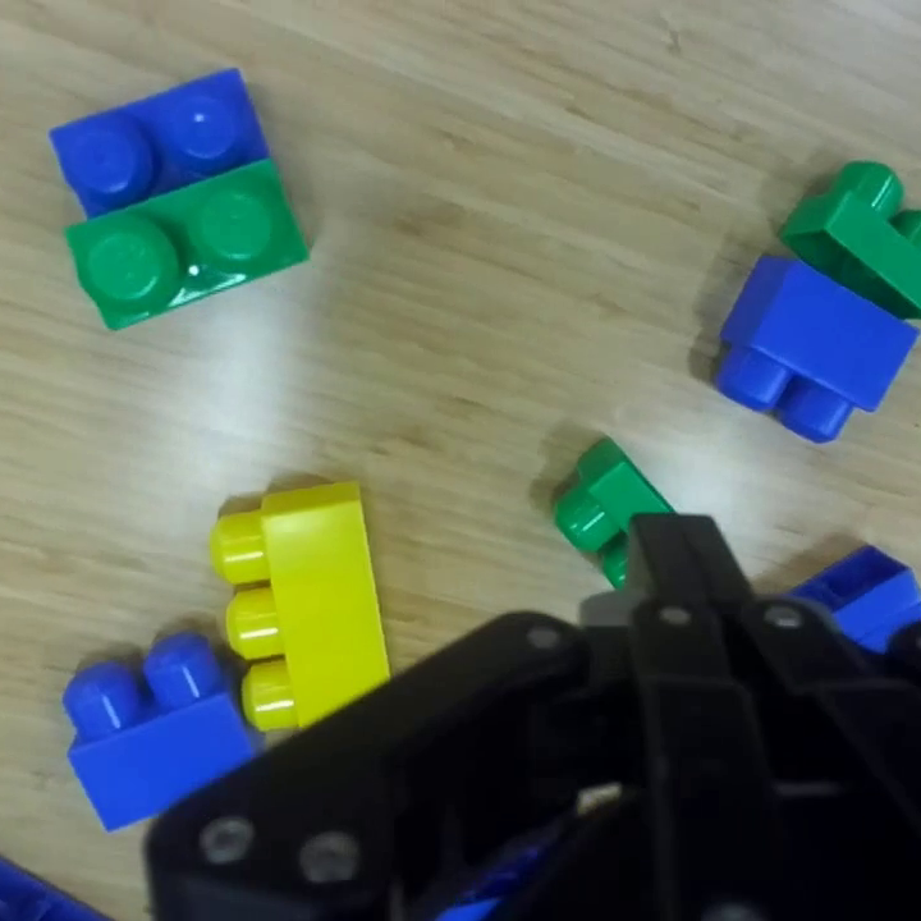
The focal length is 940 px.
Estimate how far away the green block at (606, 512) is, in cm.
36.7
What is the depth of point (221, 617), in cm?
37.9
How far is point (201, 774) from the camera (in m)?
0.363
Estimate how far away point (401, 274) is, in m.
0.358
